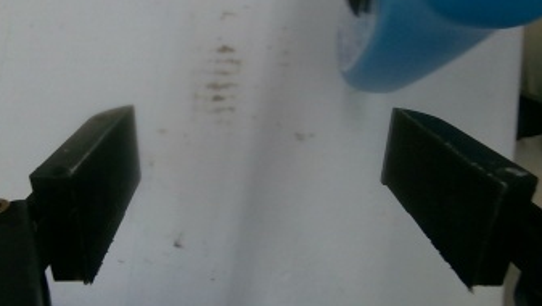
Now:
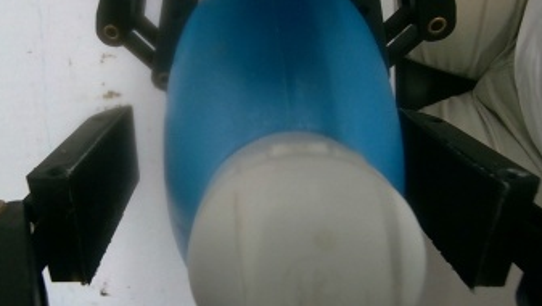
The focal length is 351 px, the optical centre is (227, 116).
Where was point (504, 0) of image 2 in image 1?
out of view
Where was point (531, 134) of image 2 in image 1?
out of view
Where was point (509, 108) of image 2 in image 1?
out of view
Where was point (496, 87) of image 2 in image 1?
out of view
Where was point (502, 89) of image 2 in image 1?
out of view
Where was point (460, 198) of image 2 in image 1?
on the gripper
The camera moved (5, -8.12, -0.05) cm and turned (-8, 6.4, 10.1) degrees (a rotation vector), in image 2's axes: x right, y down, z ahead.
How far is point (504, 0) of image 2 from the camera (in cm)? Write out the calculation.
Match in image 1: out of view, so can't triangulate
Estimated depth ≈ 37.1 cm
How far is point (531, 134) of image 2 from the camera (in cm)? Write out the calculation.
Match in image 1: out of view, so can't triangulate
Estimated depth ≈ 36.4 cm
